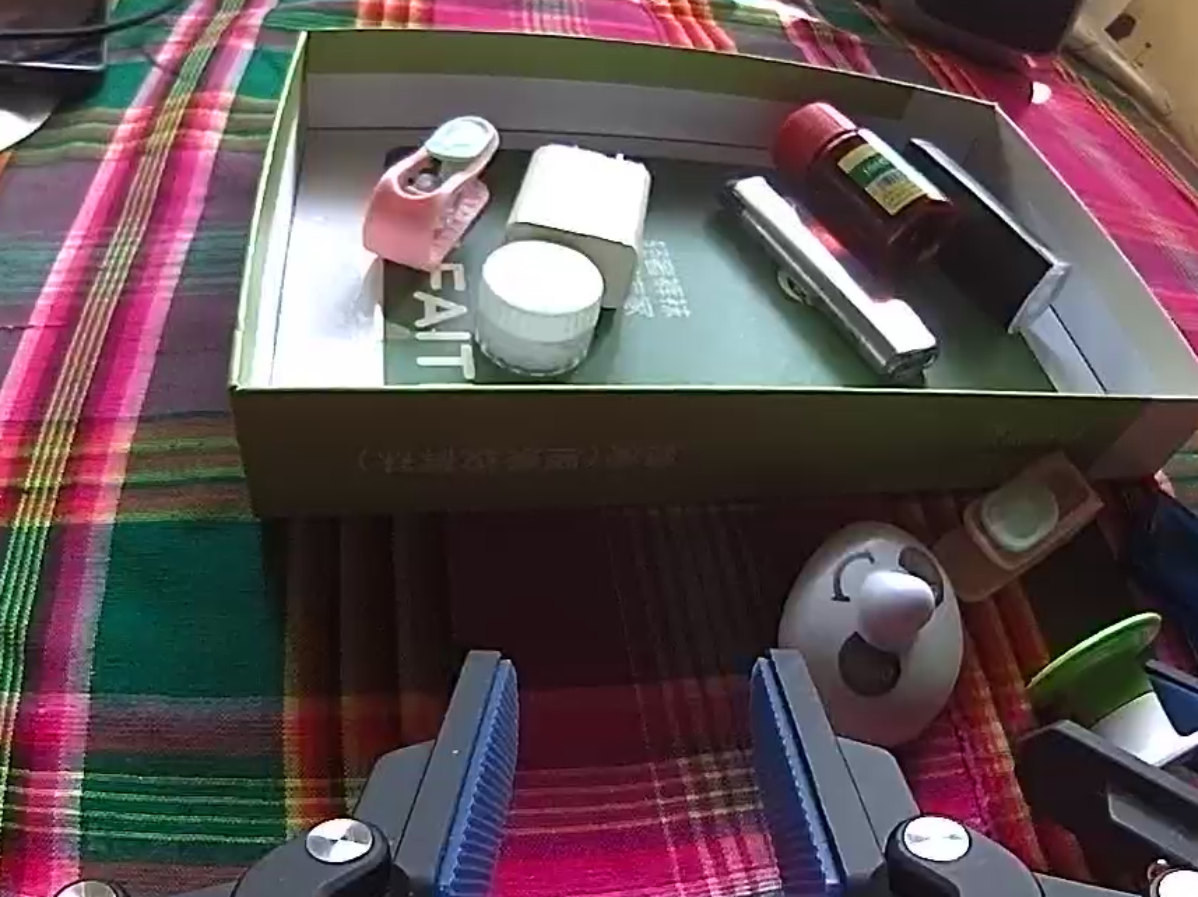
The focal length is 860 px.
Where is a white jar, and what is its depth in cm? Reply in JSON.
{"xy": [540, 309], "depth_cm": 17.7}
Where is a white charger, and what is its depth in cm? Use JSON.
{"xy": [582, 197], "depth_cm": 20.4}
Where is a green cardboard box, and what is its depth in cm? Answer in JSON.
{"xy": [729, 456], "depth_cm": 16.5}
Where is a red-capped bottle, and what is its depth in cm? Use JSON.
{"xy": [861, 176], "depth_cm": 23.0}
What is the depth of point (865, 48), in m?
0.378
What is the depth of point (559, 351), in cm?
18.4
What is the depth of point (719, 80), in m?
0.254
